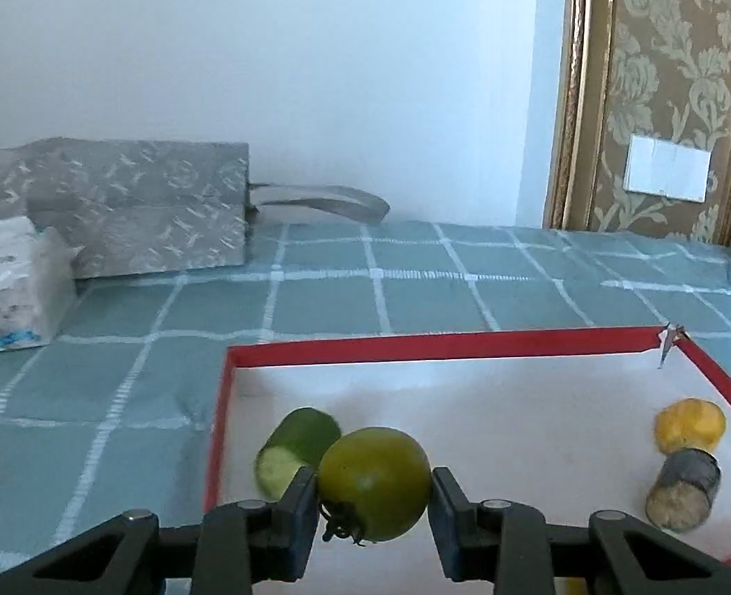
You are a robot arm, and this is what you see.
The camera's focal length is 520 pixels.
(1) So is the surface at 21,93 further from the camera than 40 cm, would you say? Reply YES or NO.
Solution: YES
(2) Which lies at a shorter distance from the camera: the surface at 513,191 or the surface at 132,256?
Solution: the surface at 132,256
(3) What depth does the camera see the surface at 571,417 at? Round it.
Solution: 30 cm
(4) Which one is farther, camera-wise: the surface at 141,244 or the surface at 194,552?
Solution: the surface at 141,244
